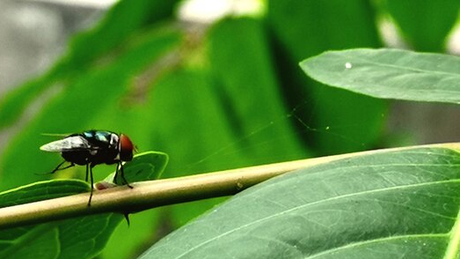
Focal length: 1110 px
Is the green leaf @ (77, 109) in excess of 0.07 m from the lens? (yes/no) Yes.
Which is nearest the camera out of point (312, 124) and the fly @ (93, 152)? The fly @ (93, 152) is closest.
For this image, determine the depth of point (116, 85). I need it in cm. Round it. Maybe 18 cm.
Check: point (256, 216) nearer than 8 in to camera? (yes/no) Yes.
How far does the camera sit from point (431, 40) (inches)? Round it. Roughly 7 in.
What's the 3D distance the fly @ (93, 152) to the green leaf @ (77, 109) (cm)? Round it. My estimate is 5 cm.
